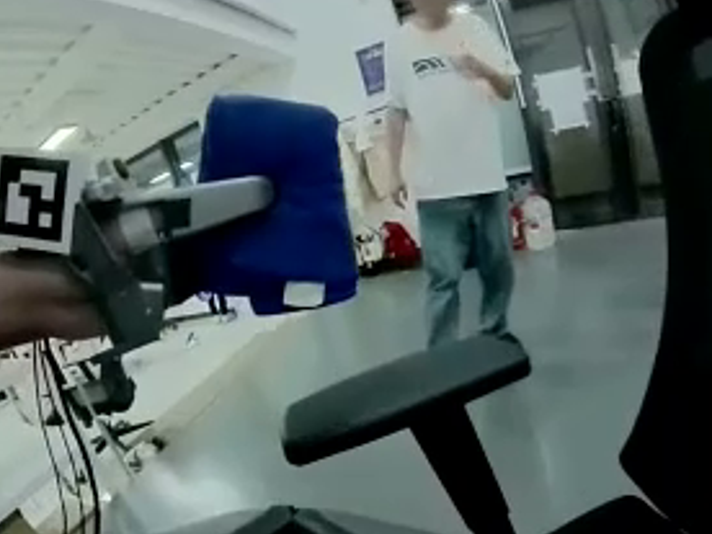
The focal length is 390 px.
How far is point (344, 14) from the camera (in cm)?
307.1
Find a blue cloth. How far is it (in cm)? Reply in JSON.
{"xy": [282, 143], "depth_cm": 25.8}
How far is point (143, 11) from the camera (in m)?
1.884
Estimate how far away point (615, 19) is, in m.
2.352
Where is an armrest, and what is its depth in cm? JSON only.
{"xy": [390, 398], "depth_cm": 33.6}
